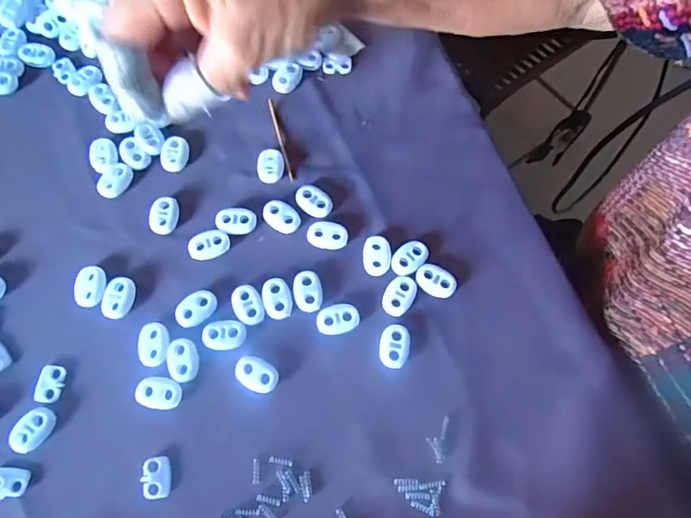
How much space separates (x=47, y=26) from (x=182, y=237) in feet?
0.584

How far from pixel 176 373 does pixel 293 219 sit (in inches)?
4.09

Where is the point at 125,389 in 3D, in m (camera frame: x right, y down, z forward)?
(-0.112, 0.067, 0.251)

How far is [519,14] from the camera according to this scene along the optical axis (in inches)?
11.75

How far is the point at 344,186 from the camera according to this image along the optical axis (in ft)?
0.967

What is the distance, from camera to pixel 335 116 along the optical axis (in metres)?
0.311

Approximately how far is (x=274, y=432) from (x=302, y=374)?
0.103 feet

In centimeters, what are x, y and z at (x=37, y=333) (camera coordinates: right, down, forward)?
(-16.4, 4.0, 26.1)

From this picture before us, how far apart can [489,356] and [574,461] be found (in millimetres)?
64

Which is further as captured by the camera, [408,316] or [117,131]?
[117,131]

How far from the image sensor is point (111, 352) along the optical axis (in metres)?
0.258

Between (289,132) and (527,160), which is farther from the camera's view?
(527,160)

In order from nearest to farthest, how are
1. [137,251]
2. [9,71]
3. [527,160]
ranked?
1. [137,251]
2. [9,71]
3. [527,160]

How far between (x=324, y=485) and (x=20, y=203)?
0.764 feet

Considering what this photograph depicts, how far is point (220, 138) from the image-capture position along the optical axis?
0.994 feet

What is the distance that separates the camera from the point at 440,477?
0.792 feet

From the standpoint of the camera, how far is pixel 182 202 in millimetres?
287

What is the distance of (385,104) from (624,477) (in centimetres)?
24.7

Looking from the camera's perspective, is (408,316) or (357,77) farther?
(357,77)

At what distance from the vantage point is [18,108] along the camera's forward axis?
30.8cm

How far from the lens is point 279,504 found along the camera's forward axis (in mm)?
236

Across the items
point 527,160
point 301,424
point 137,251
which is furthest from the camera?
point 527,160

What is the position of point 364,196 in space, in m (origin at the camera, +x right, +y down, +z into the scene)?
(0.011, -0.037, 0.293)
